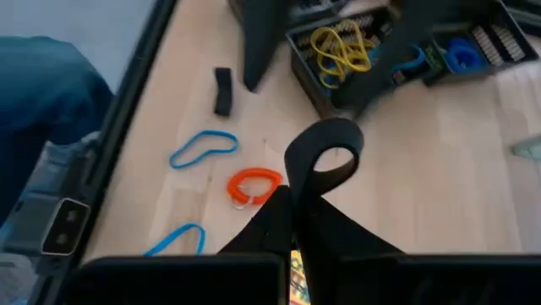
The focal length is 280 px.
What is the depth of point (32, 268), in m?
0.23
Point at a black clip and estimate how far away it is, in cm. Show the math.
Pixel: (221, 88)
Opposite edges: (223, 68), (223, 116)
Size in the image = 116 - 68 = 48 px
Actual size ≈ 5.5 cm
Depth = focal length × actual size / size in the image = 280 × 5.5 / 48 = 32.1 cm
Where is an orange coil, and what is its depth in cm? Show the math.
Pixel: (254, 185)
Opposite edges: (254, 168), (254, 203)
Size in the image = 203 - 168 = 35 px
Actual size ≈ 3.8 cm
Depth = focal length × actual size / size in the image = 280 × 3.8 / 35 = 30.4 cm
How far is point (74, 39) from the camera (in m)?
1.22
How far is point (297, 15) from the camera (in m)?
0.33
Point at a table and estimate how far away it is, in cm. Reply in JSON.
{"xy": [439, 186], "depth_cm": 33.7}
